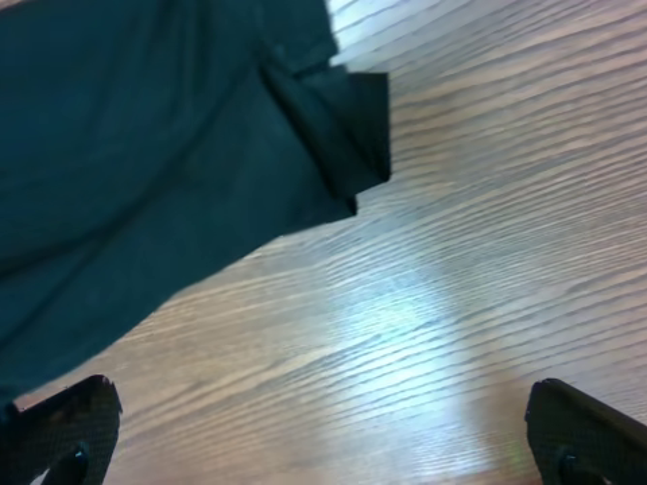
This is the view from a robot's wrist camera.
Compute the depth of the surface at x=468, y=123 in camera coordinates.
26.9 cm.
Depth of the surface at x=449, y=27 from the viewer?
24.9 cm.
How far back from the lens is the surface at x=465, y=116?
Close to 26.8 cm.
What depth does the camera see the surface at x=615, y=206 at?
About 27.9 cm from the camera.
distance from camera to the surface at x=494, y=433?
I'd estimate 36.2 cm.
Range to the surface at x=527, y=57?
The depth is 25.1 cm.
From the surface at x=449, y=27, how far is the surface at x=465, y=116?
Straight line: 5.2 cm.
How far away does the surface at x=256, y=59 sit from the point where this was shot?
That's 26.7 cm.
